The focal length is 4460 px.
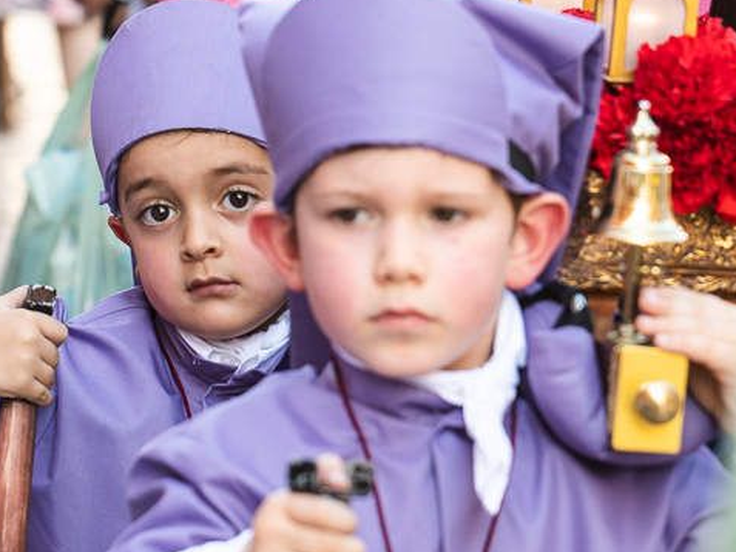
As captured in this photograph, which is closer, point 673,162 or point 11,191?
point 673,162

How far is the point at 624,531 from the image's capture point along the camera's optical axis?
4.48 meters

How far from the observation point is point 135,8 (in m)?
10.4

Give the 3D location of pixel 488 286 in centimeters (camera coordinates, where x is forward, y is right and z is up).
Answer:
(429, 12, -1)

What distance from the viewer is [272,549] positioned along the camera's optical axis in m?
3.78

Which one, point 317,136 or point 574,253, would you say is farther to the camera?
point 574,253

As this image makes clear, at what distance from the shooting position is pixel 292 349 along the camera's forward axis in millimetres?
4847

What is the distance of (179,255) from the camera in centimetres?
558

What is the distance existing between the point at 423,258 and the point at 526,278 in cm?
35

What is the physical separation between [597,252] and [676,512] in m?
0.45

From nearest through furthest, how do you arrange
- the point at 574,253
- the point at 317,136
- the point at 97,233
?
the point at 317,136
the point at 574,253
the point at 97,233

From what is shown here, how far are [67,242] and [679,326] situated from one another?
205 inches

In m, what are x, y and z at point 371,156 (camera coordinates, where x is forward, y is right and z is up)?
(4.15, 0.00, 0.11)

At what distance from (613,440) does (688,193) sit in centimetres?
76

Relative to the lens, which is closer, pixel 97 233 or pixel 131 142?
pixel 131 142

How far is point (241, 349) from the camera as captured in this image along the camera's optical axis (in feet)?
18.7

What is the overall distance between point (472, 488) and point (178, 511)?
1.03 ft

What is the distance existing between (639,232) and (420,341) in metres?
0.25

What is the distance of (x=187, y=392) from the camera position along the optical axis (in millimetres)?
5752

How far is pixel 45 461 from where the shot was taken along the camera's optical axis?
18.8ft

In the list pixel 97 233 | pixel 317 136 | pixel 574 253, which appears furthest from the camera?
pixel 97 233

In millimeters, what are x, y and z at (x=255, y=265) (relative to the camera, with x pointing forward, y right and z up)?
(5594, -141, 13)

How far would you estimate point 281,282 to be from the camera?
222 inches
